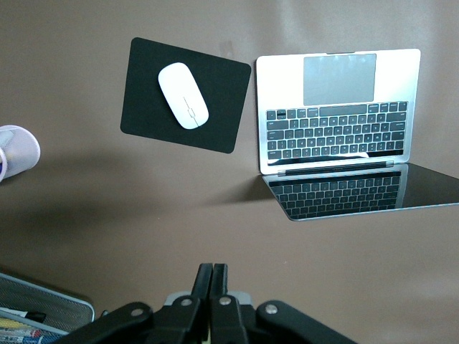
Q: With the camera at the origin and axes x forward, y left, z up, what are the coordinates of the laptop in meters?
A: [0.510, -0.195, 0.119]
